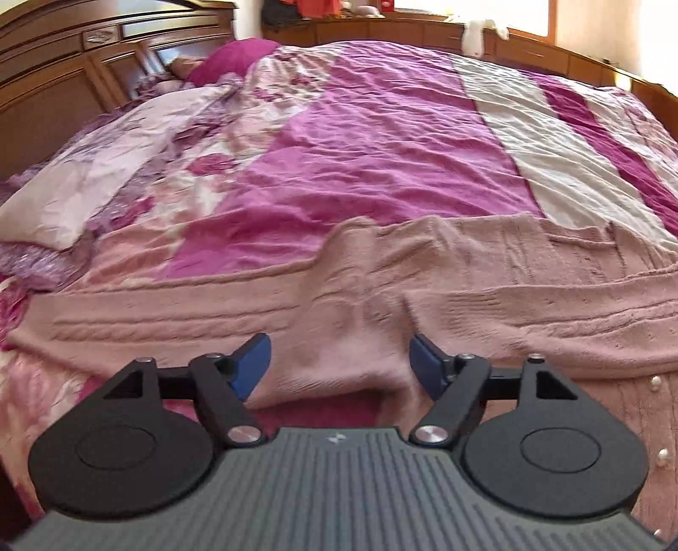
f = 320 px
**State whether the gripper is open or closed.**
The gripper is open.

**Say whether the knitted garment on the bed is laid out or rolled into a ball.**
Laid out

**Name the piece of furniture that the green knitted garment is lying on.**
A bed, but the garment is pink, not green.

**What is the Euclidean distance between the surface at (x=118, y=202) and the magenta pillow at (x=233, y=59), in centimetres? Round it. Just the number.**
80

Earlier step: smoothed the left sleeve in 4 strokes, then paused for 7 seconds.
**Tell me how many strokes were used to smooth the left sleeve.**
4 strokes

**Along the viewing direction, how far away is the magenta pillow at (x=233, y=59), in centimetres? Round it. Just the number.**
89

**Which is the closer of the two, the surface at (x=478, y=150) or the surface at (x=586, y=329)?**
surface at (x=586, y=329)

